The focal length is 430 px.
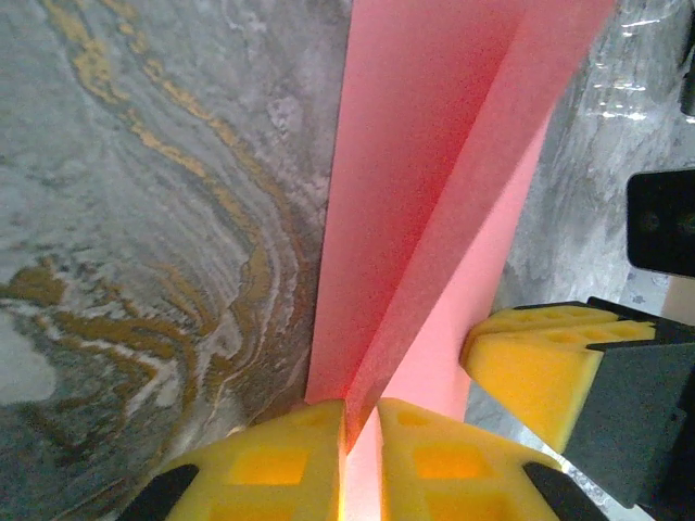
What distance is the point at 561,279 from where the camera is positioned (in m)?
0.25

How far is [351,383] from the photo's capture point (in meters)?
0.10

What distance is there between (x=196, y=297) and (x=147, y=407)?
0.060ft

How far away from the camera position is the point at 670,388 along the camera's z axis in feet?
0.44

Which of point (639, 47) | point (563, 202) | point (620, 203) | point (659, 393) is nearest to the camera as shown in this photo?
point (659, 393)

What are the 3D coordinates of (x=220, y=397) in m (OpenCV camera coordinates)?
(-0.023, 0.024, 0.075)

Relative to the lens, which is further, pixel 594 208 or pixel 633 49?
pixel 594 208

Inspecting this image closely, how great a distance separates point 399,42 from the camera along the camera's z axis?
3.11 inches

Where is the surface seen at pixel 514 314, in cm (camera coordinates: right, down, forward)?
(6.4, 2.1, 16.9)

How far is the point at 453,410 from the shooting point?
0.551 feet

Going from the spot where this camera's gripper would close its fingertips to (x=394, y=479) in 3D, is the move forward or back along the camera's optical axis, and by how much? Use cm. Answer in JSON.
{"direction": "back", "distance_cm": 3.3}

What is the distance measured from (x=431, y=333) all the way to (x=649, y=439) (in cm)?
8.1

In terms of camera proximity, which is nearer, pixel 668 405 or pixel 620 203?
pixel 668 405

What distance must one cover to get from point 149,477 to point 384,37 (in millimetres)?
86

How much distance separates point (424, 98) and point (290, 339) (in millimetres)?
56

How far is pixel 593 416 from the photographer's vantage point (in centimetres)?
12.9

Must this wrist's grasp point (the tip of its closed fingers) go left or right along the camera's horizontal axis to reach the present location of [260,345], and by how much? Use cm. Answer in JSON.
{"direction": "left", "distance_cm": 1.8}

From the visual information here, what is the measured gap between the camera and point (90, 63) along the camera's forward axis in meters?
0.05

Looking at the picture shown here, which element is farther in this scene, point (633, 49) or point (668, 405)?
point (633, 49)

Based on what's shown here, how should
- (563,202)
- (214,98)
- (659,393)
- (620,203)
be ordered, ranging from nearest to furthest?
(214,98) < (659,393) < (563,202) < (620,203)

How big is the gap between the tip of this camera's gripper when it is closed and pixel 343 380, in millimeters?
10

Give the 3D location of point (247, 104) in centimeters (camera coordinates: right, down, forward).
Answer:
(-1.5, -2.3, 6.2)

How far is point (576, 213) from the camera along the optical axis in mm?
227

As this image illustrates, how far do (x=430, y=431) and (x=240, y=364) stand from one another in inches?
1.39

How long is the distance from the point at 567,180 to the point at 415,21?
5.76 inches

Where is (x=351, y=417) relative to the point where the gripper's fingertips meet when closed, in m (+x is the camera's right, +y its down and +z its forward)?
(-0.002, 0.000, 0.004)

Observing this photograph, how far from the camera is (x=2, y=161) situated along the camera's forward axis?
0.141 ft
